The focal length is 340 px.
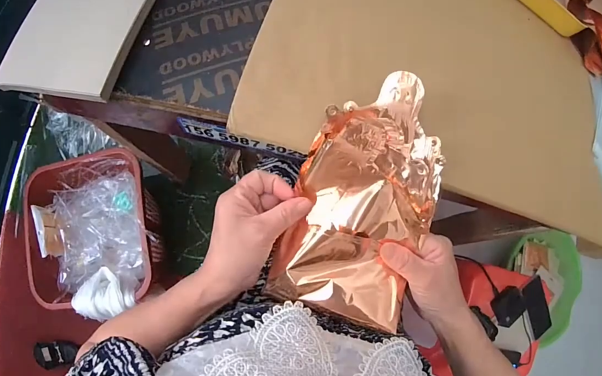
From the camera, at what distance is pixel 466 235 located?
70.8 centimetres

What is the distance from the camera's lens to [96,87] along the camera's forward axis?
0.943 ft

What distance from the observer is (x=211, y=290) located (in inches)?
11.52

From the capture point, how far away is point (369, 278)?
31.8 cm

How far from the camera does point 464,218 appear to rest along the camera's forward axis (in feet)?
2.21

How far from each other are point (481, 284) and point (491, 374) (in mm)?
428

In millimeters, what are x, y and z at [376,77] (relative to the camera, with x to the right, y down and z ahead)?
(81, -119, 343)

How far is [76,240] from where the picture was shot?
69.0 centimetres

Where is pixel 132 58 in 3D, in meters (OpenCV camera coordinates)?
(-0.190, -0.147, 0.325)

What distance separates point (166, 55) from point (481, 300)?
756 mm

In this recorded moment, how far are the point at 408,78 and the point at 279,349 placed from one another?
0.27 metres

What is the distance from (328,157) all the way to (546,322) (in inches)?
32.16

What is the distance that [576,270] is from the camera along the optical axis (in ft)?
3.38

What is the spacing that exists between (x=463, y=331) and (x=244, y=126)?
0.31m

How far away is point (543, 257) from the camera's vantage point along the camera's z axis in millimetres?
1104

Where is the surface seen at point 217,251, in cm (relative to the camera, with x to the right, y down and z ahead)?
(-7.6, 5.7, 29.5)

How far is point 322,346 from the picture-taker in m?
0.26
